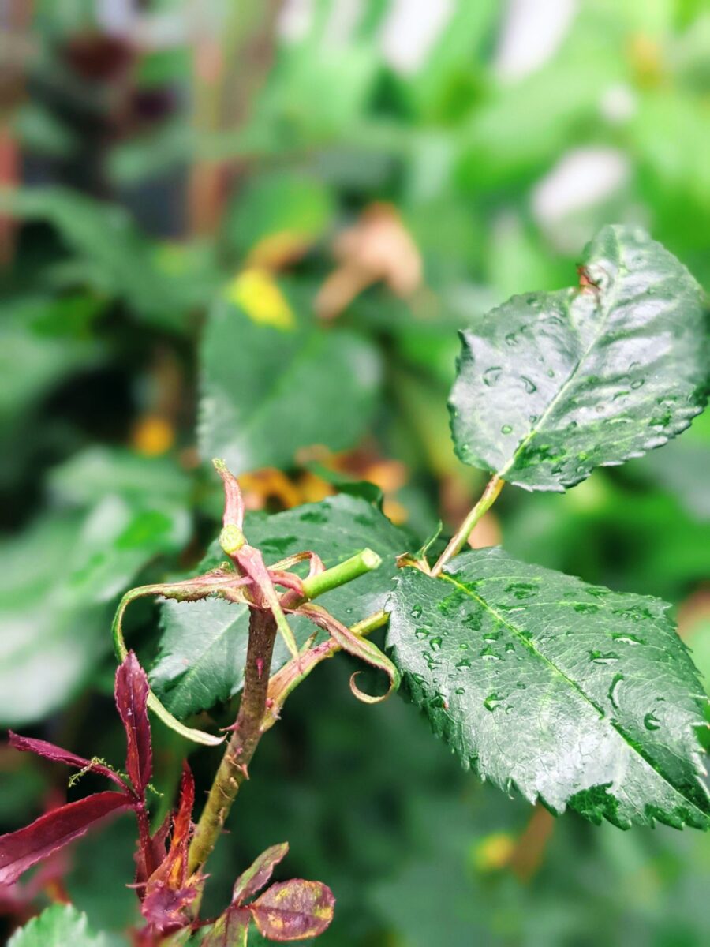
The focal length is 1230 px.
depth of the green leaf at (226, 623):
20.6cm
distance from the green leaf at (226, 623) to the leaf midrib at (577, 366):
7.5cm
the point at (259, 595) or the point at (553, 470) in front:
the point at (259, 595)
